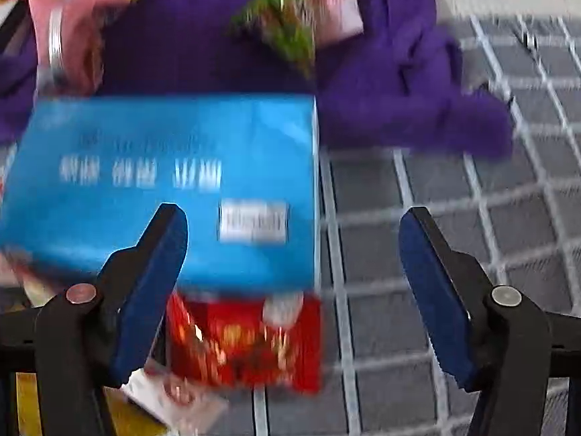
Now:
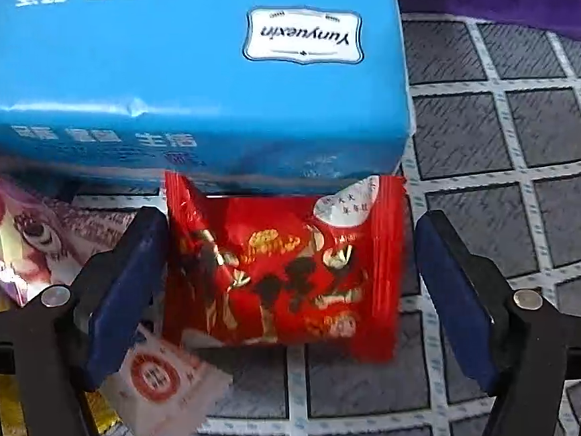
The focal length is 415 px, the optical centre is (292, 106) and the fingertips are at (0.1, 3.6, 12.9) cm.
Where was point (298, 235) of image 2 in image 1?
[253, 328]
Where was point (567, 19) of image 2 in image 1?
[481, 146]
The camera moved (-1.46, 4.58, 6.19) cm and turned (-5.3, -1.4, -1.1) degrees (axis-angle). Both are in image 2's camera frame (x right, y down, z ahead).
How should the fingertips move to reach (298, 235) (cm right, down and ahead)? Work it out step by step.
In image 1: (253, 328)
Lens distortion: too large to triangulate
Estimated depth ≈ 9.7 cm
Right of the camera = (x − centre x) × depth ÷ focal length = (298 − 292) × 9.7 ÷ 415 = 0.1 cm
Down from the camera = (y − centre y) × depth ÷ focal length = (235 − 106) × 9.7 ÷ 415 = 3.0 cm
Offset = (right, down, depth) − fingertips = (0.1, 3.0, 9.7) − (0.1, 3.6, 12.9) = (0.0, -0.6, -3.2) cm
Would the fingertips close on that exact spot? maybe
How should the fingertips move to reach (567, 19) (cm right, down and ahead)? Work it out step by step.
In image 1: (481, 146)
Lens distortion: too large to triangulate
Estimated depth ≈ 16.2 cm
Right of the camera ≈ 13.1 cm
Down from the camera ≈ -4.1 cm
Offset = (right, down, depth) − fingertips = (13.1, -4.1, 16.2) − (0.1, 3.6, 12.9) = (13.0, -7.7, 3.3) cm
Would the fingertips close on that exact spot? no
